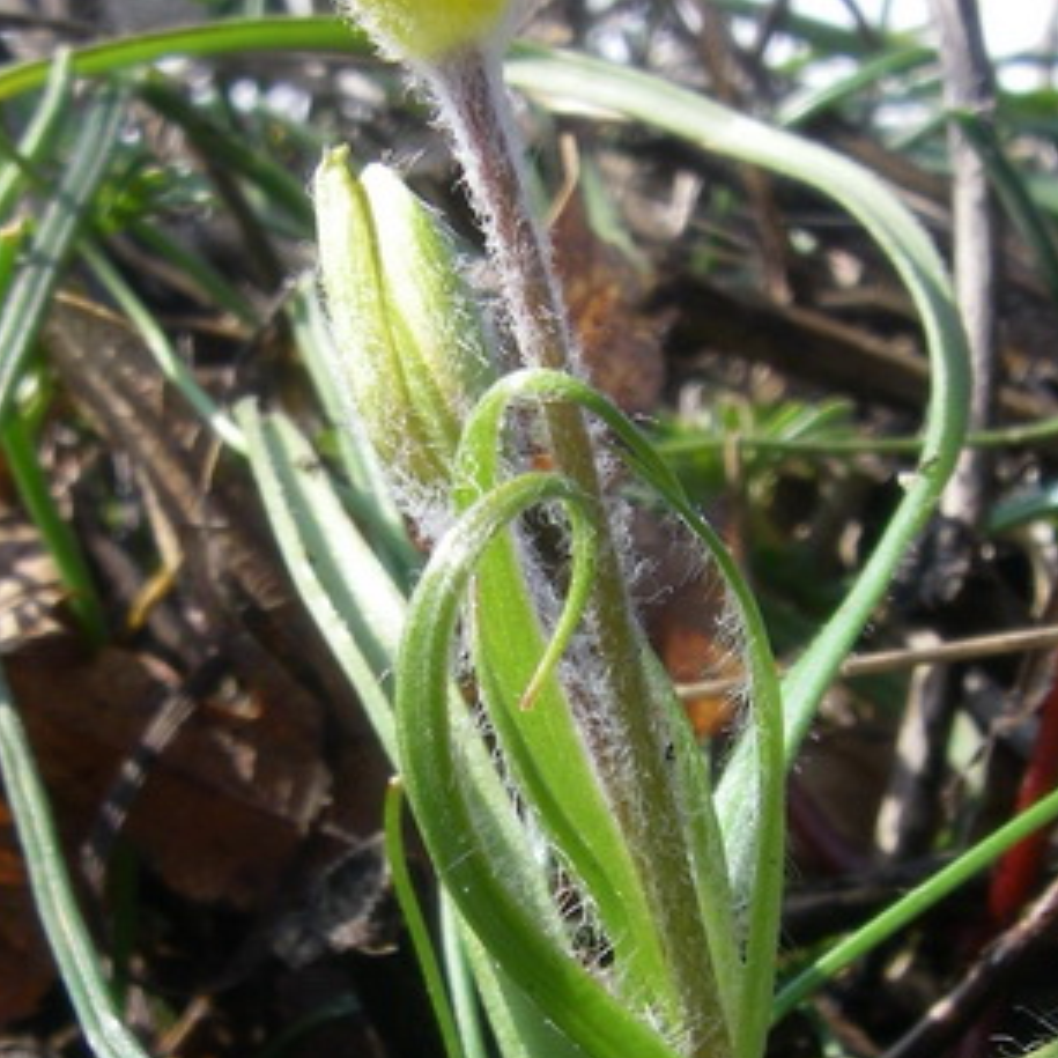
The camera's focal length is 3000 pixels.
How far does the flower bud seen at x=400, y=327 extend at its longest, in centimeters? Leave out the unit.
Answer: 1.3
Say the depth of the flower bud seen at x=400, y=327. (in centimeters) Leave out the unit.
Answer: 10.3
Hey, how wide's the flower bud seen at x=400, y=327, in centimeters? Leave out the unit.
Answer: 0.5
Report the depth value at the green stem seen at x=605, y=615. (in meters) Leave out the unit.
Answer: 0.100
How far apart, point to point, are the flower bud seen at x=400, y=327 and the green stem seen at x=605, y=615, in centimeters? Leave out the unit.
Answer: 1.2
